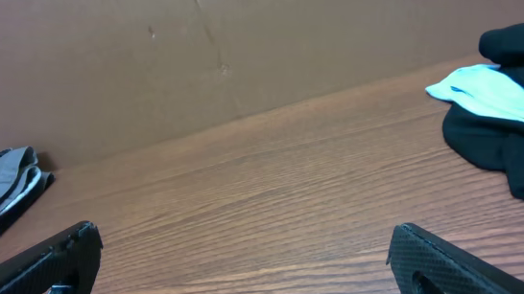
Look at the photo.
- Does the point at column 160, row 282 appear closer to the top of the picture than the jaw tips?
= No.
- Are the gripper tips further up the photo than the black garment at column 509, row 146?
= No.
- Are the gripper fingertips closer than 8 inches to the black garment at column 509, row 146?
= No.
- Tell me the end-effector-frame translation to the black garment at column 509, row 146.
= Right 10.7 inches, then down 3.2 inches, then forward 8.3 inches.
